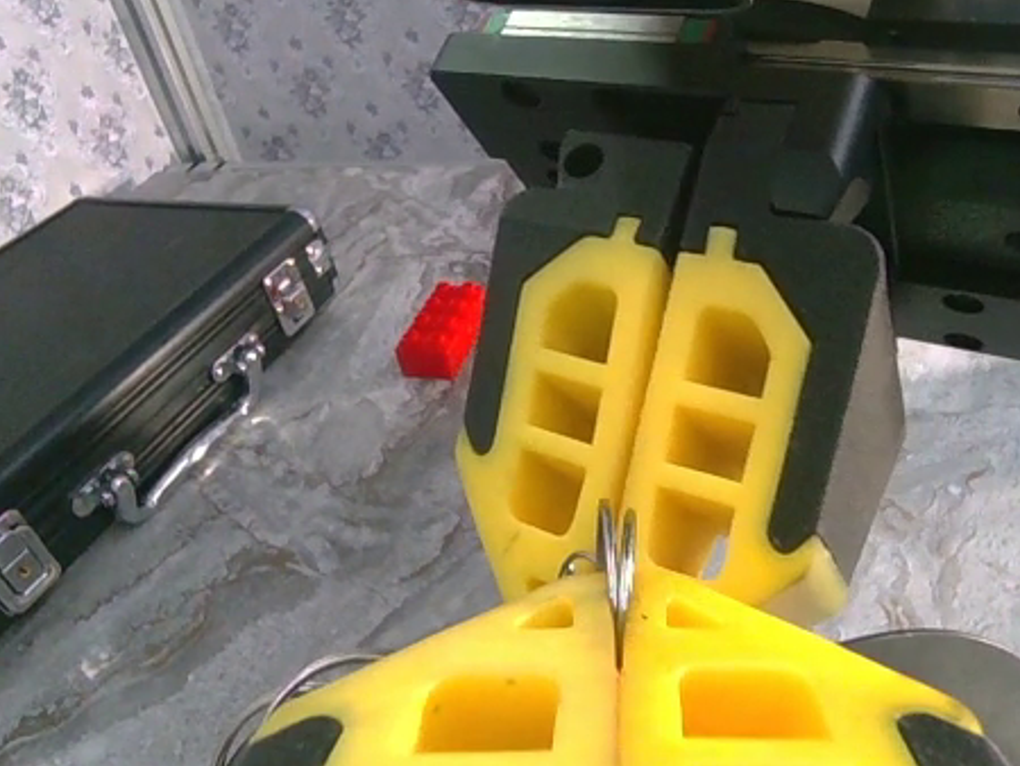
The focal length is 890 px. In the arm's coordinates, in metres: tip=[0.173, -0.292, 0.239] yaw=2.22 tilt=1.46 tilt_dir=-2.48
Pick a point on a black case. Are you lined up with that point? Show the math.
Black case: pixel (46, 347)
Spot straight below the gripper: below the picture
Offset right in the picture: about -0.306 m
Offset up in the picture: about 0.299 m
Picture right, in the arm's axes = (cos(yaw), sin(yaw)) = (cos(2.22), sin(2.22)) = (-0.605, 0.797)
Picture up, in the arm's axes = (-sin(yaw), cos(yaw)) = (-0.797, -0.605)
Move = offset right * picture right + offset up * picture up = -0.306 * (-0.605, 0.797) + 0.299 * (-0.797, -0.605) = (-0.053, -0.425) m
Target = tip + move = (0.173, -0.292) + (-0.053, -0.425) = (0.120, -0.717) m
Distance to move = sqrt((-0.053)^2 + (-0.425)^2) = 0.428 m
Lined up (within 0.02 m)? 0.428 >= 0.02, so no
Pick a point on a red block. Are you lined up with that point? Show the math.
Red block: pixel (443, 329)
Spot straight below the gripper: below the picture
Offset right in the picture: about -0.120 m
Offset up in the picture: about 0.347 m
Picture right, in the arm's axes = (cos(yaw), sin(yaw)) = (cos(2.22), sin(2.22)) = (-0.605, 0.797)
Picture up, in the arm's axes = (-sin(yaw), cos(yaw)) = (-0.797, -0.605)
Move = offset right * picture right + offset up * picture up = -0.120 * (-0.605, 0.797) + 0.347 * (-0.797, -0.605) = (-0.204, -0.306) m
Target = tip + move = (0.173, -0.292) + (-0.204, -0.306) = (-0.031, -0.598) m
Distance to move = sqrt((-0.204)^2 + (-0.306)^2) = 0.368 m
Lined up (within 0.02 m)? 0.368 >= 0.02, so no
